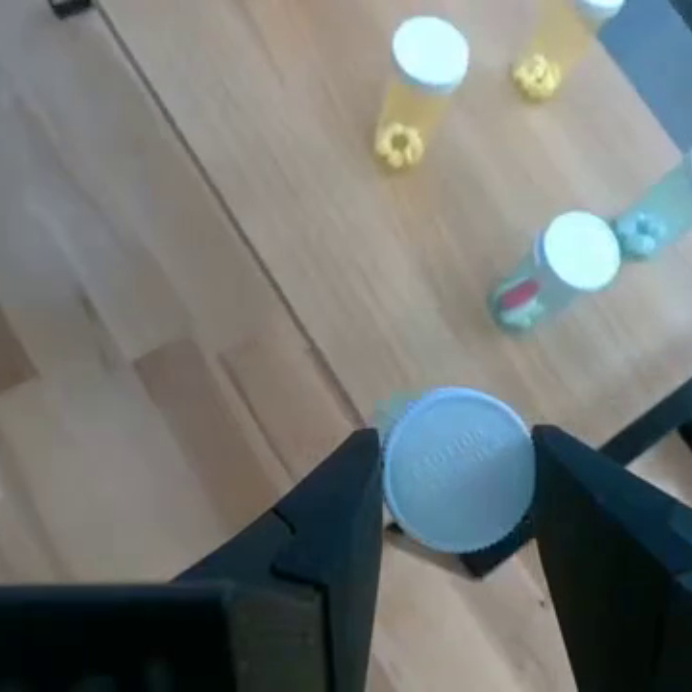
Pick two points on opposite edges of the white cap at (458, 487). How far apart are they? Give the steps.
True size ≈ 2.6 cm
Opposite edges: (458, 389), (458, 550)
Size in the image = 550 - 389 = 161 px
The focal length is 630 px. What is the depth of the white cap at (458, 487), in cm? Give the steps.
Distance from the camera = focal length * true size / size in the image = 630 * 2.6 / 161 = 10.2 cm
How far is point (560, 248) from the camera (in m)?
0.197
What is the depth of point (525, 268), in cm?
22.1
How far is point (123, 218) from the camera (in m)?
0.382
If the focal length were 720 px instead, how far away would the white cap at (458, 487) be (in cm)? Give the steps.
Distance from the camera = focal length * true size / size in the image = 720 * 2.6 / 161 = 11.6 cm
